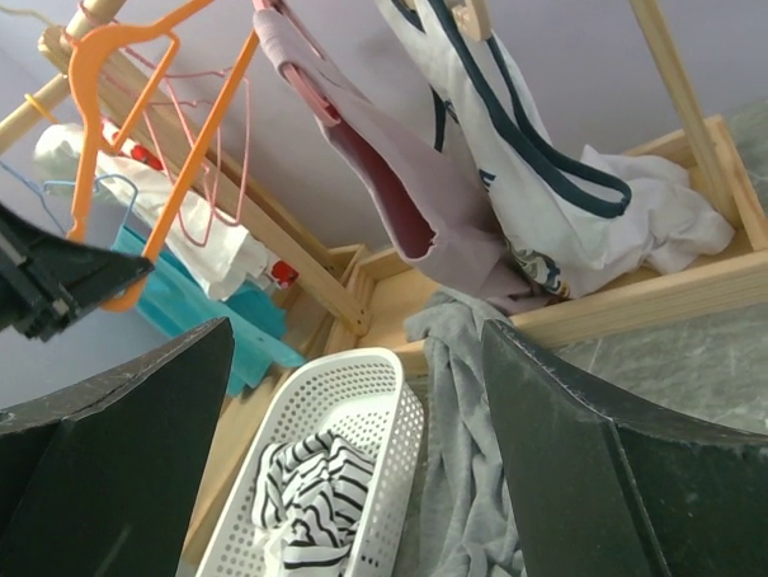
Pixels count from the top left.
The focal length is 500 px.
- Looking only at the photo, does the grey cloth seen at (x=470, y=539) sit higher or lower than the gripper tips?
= lower
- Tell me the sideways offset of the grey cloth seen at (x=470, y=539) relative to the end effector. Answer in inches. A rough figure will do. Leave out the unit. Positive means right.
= 4
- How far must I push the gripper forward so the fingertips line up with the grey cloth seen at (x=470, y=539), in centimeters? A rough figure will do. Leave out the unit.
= 2
